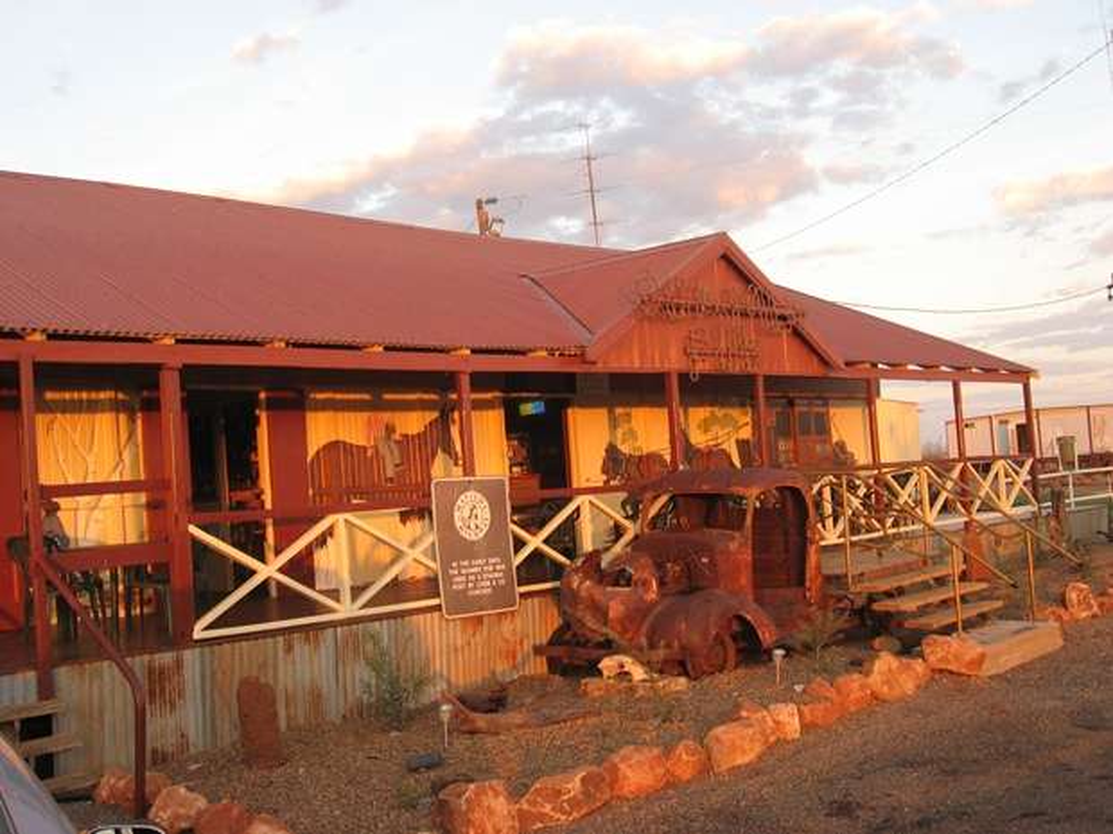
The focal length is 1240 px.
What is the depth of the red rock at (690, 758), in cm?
807.8
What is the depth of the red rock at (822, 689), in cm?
969.1
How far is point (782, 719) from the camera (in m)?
8.930
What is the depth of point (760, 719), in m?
8.742
